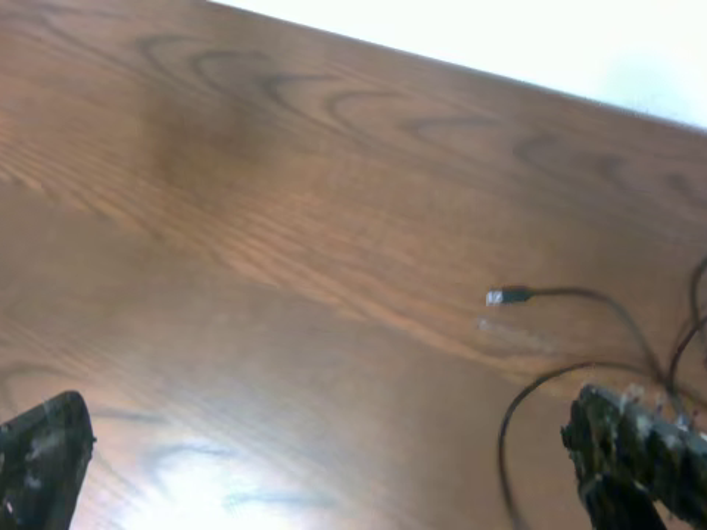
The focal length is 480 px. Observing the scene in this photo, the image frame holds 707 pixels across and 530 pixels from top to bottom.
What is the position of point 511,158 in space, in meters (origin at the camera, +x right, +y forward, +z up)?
(0.184, 0.573, 0.125)

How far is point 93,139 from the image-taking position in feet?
2.006

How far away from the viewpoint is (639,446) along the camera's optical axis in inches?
3.03

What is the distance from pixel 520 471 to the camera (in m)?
0.477

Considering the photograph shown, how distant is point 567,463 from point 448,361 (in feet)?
0.477

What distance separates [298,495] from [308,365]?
0.129 m

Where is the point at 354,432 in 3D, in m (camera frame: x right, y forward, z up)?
(0.000, 0.493, -0.172)

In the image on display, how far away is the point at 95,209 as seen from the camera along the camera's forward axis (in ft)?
1.908

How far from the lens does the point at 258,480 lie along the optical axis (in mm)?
484

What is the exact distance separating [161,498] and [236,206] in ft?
1.088

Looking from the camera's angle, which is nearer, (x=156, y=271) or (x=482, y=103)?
(x=156, y=271)

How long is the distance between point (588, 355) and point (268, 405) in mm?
335

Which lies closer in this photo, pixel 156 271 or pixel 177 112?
pixel 156 271

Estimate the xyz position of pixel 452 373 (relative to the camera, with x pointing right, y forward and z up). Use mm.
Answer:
(102, 506, -113)

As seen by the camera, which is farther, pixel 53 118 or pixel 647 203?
pixel 53 118

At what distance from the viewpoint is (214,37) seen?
0.648 meters

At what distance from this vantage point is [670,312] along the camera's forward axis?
515 mm

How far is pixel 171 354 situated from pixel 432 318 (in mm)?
292

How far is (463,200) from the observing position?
561 mm

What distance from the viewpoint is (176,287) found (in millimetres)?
547

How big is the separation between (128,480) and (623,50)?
2.270ft

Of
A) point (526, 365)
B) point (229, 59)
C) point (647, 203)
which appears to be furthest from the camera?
point (229, 59)

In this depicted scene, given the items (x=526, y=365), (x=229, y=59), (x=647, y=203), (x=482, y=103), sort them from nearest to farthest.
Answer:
(x=526, y=365) < (x=647, y=203) < (x=482, y=103) < (x=229, y=59)
